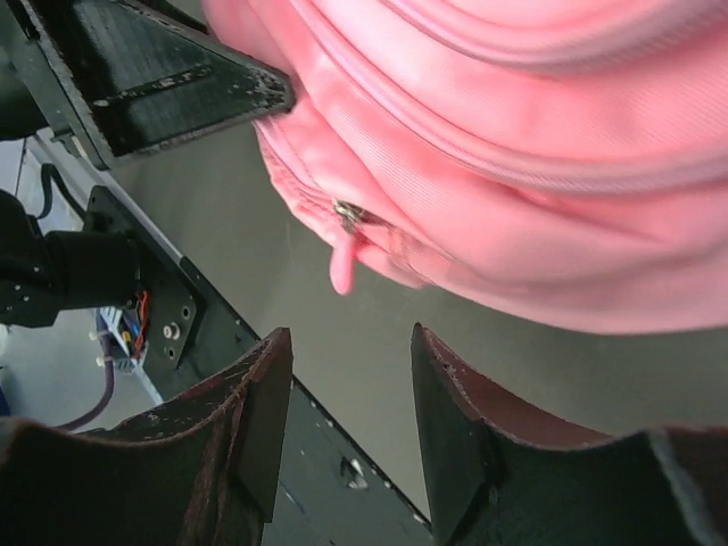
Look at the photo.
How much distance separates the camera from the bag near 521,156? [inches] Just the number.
4.2
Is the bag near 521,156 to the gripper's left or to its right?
right
